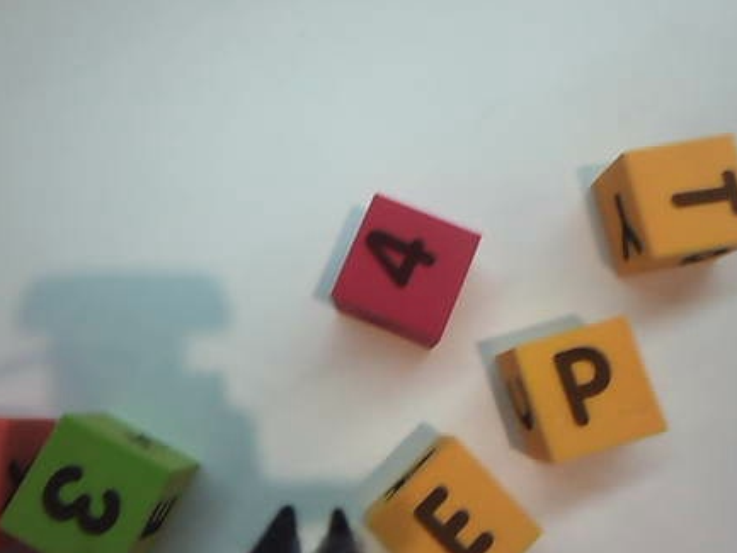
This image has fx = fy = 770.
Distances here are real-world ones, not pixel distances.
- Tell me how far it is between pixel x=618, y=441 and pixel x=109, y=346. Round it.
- 9 in
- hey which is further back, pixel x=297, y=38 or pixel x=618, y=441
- pixel x=297, y=38
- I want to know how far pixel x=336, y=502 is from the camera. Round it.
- 14 in
